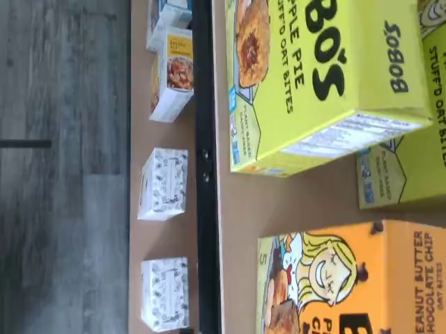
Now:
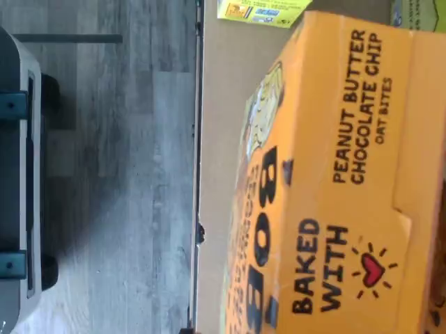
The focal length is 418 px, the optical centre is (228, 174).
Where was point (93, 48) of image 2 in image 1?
[19, 153]
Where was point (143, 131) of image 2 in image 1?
[73, 235]
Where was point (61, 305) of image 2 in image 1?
out of view
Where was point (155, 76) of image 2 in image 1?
[86, 179]
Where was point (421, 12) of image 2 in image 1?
[385, 170]
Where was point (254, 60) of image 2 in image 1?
[260, 204]
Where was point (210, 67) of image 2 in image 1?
[227, 211]
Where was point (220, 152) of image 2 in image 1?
[240, 284]
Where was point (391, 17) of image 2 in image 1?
[356, 168]
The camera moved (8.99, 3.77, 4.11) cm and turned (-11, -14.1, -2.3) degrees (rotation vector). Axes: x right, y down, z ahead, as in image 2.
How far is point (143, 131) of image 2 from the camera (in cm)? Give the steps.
Same point in image 1: (73, 235)
Lens distortion: small
Corrected for the turn = (73, 235) rotated by (11, 14.1, 2.3) degrees = (183, 149)
Parallax in x = 183 - 143 = 40 px
Pixels from centre = 183 - 228 = -45 px
Depth = (focal length * move right - pixels from centre * move ahead) / parallax = (418 * 8.99 - (-45) * 4.11) / 40 = (3757.82 - (-184.95)) / 40 = 3942.77 / 40 = 98.6 cm
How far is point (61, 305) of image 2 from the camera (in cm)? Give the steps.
Same point in image 1: out of view, so can't triangulate
Depth by eye: about 95.9 cm
